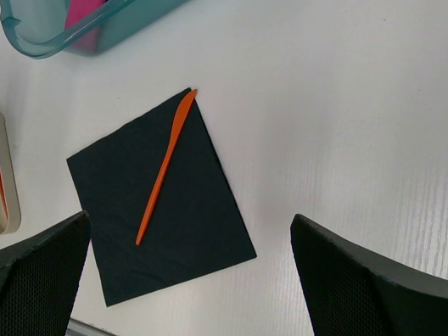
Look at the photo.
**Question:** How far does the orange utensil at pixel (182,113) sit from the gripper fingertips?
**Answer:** 23.8 cm

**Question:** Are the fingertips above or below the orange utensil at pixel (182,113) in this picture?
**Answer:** below

